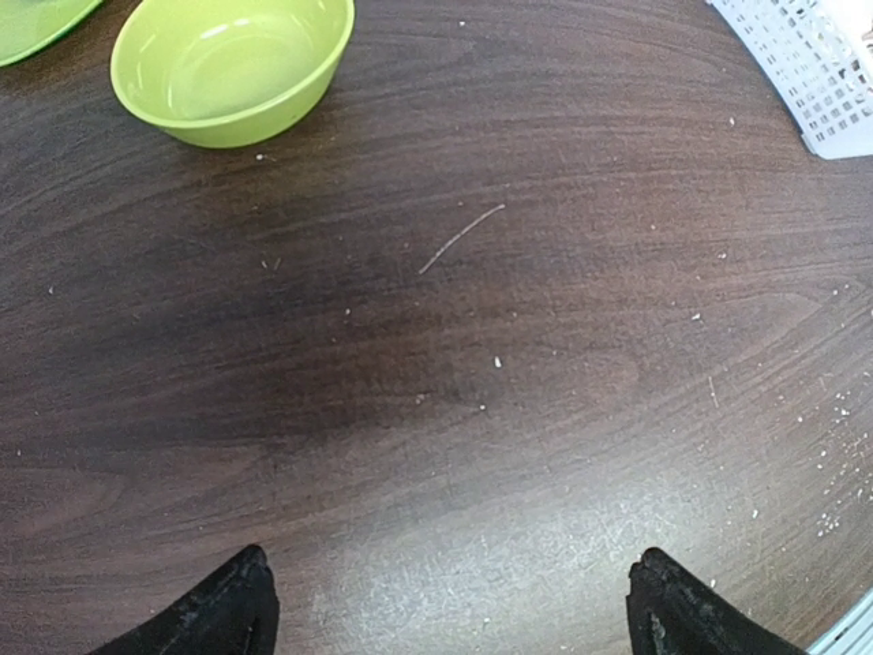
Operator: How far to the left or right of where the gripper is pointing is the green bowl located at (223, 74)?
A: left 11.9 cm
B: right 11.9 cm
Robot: A
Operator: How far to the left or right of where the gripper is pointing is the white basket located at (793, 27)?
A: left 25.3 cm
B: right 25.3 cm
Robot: B
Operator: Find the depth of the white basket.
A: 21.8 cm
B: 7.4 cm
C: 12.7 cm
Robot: A
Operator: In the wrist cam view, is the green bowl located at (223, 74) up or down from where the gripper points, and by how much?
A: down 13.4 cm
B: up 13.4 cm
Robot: B
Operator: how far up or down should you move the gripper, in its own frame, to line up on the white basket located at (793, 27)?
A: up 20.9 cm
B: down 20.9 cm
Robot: A
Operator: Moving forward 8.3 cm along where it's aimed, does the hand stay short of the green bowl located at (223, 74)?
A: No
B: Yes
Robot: B
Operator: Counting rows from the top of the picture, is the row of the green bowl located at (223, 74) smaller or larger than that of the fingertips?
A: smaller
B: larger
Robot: A
